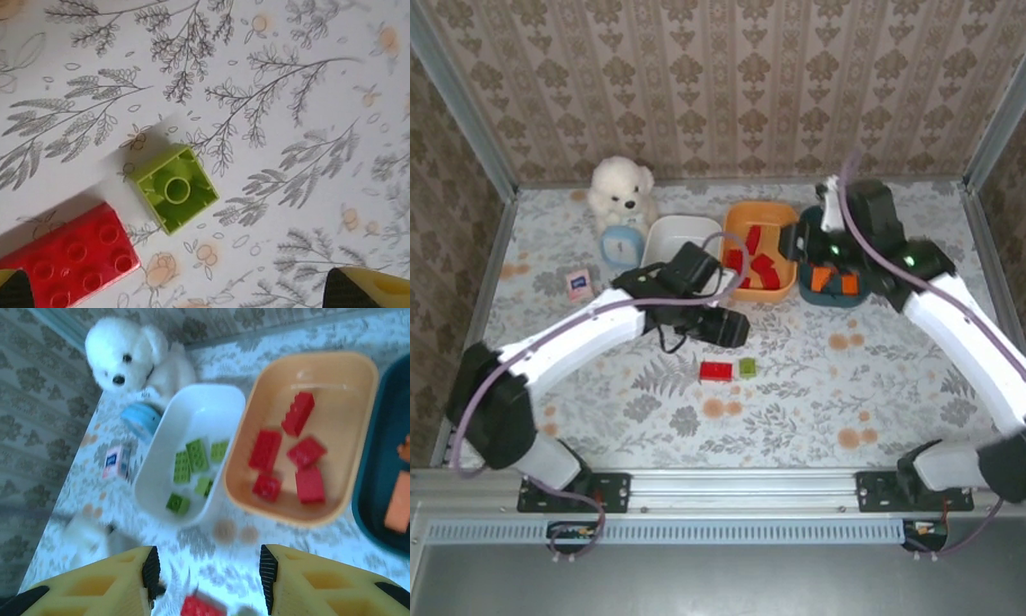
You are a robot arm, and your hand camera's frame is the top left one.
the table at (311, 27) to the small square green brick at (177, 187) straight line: 12.6 centimetres.
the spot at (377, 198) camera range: 29.3 centimetres.
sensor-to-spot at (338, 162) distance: 27.7 centimetres.
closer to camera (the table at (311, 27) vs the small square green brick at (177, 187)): The small square green brick.
